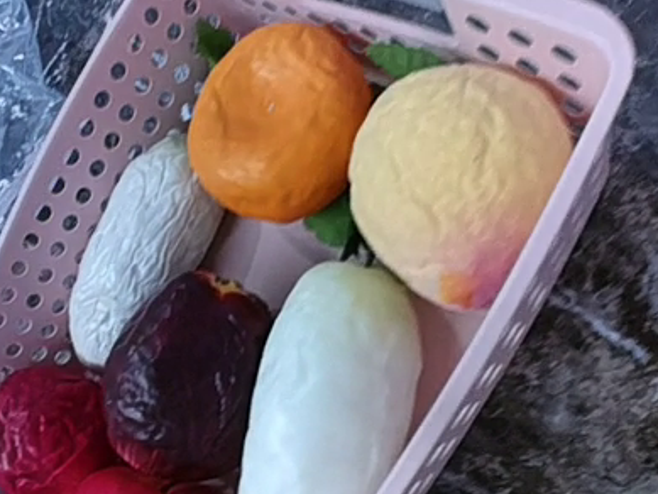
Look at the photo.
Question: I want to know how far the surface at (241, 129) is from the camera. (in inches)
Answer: about 8.4 in

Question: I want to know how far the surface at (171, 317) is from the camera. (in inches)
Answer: about 8.0 in

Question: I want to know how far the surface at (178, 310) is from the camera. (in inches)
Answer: about 8.0 in

